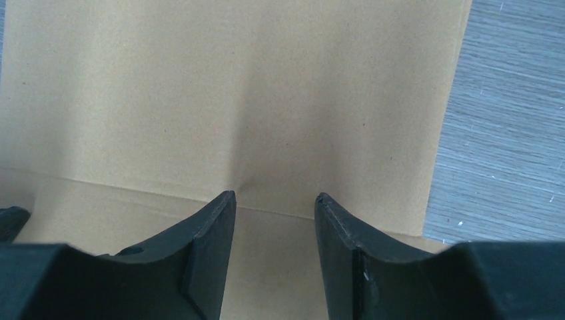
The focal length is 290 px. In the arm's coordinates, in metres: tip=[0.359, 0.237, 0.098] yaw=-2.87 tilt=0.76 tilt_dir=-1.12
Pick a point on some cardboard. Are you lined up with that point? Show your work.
Cardboard: at (177, 100)
Spot straight below the gripper: (276, 193)
Offset right in the image: about -0.059 m
Offset up in the image: about 0.053 m
Image right, in the arm's axes = (cos(yaw), sin(yaw)) = (cos(-2.87), sin(-2.87)) = (-0.963, -0.268)
Image up, in the arm's axes = (-sin(yaw), cos(yaw)) = (0.268, -0.963)
Move = offset right * image right + offset up * image up = -0.059 * (-0.963, -0.268) + 0.053 * (0.268, -0.963) = (0.071, -0.035) m
Target = tip + move = (0.359, 0.237) + (0.071, -0.035) = (0.430, 0.202) m
Distance to move = sqrt(0.071^2 + (-0.035)^2) = 0.079 m
Lined up (within 0.02 m)? 0.079 >= 0.02, so no
